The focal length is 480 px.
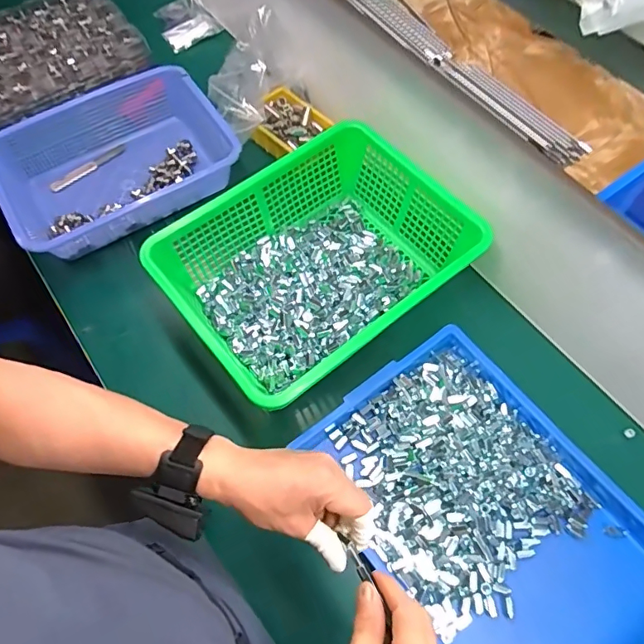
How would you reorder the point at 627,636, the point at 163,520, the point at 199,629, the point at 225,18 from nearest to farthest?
1. the point at 199,629
2. the point at 163,520
3. the point at 627,636
4. the point at 225,18

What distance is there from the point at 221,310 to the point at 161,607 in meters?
0.426

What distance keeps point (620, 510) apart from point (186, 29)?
3.812 feet

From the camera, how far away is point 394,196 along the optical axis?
0.763 meters

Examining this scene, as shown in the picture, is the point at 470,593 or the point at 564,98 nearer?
the point at 470,593

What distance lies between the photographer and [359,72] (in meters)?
0.893

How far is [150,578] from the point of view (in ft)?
1.137

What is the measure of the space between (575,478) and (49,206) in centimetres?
89.8

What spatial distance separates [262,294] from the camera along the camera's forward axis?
68.3 cm

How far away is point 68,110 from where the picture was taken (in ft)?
2.760

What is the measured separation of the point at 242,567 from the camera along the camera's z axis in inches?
21.45

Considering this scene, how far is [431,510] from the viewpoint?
1.871 ft

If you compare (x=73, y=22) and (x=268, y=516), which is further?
(x=73, y=22)

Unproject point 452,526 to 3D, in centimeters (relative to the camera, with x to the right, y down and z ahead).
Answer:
(15.5, 24.5, 55.9)

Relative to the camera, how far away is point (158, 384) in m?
0.750

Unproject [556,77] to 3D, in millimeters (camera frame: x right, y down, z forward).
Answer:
(441, -457, 944)

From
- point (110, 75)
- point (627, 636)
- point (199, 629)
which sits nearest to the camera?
point (199, 629)

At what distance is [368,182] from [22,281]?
772 mm

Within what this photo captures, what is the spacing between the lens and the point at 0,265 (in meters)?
0.982

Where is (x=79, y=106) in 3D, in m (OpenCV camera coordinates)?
(-0.416, -0.367, 0.847)

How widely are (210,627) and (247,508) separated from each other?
0.302 feet

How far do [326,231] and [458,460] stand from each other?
0.406m
